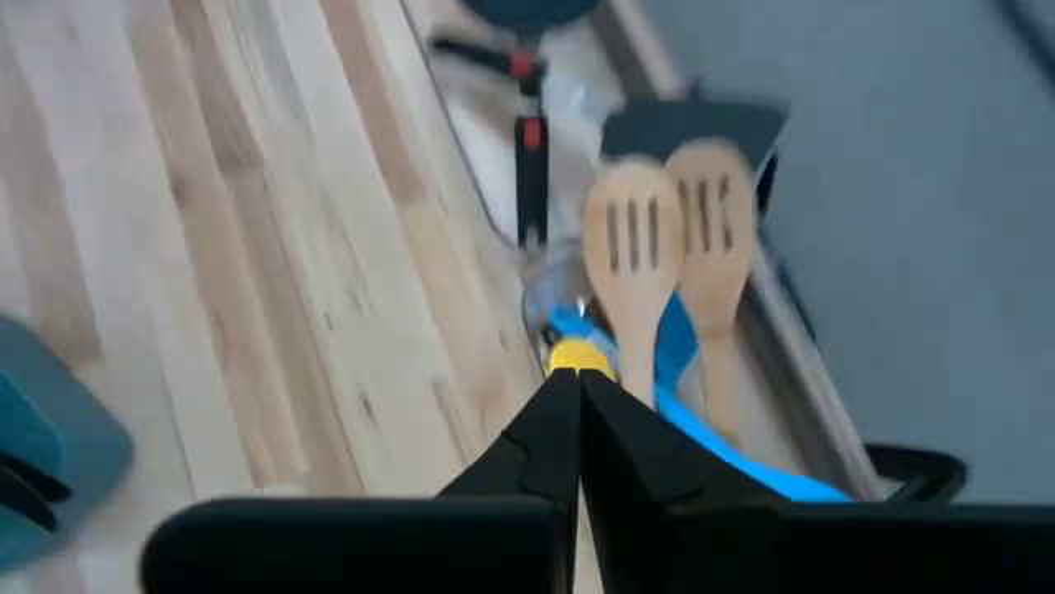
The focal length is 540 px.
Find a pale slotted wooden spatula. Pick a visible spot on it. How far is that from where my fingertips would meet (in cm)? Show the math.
Where the fingertips would meet: at (579, 390), depth ≈ 10.9 cm
Pale slotted wooden spatula: at (632, 215), depth ≈ 31.6 cm
Forward = object depth - fingertip depth = 31.6 - 10.9 = 20.7 cm
Right of the fingertips ≈ 5.1 cm
Down from the fingertips ≈ -6.8 cm
Straight-line distance = √(forward² + right² + down²) = √(20.7² + 5.1² + (-6.8)²) = 22.4 cm
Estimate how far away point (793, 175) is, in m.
1.35
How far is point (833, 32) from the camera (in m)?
1.43
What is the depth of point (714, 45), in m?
1.42
